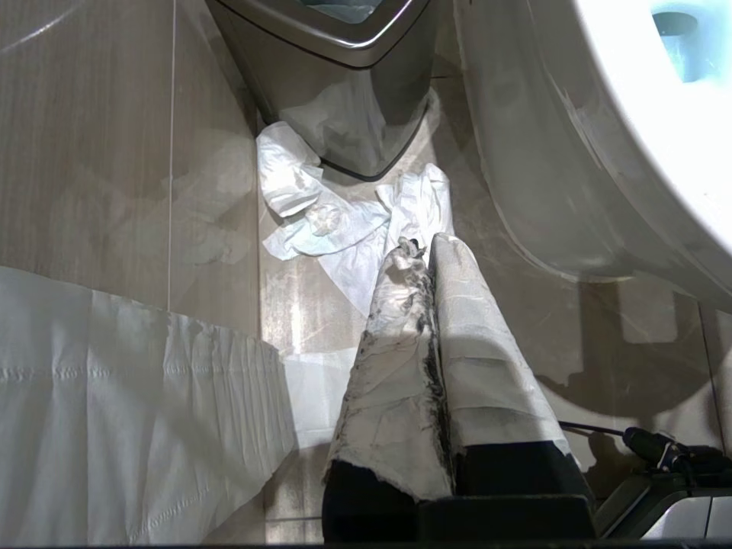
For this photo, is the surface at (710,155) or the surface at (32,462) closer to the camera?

the surface at (32,462)

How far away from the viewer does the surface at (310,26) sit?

0.434 m

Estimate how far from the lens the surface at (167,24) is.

0.443 m

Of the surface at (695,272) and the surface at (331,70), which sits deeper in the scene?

the surface at (331,70)

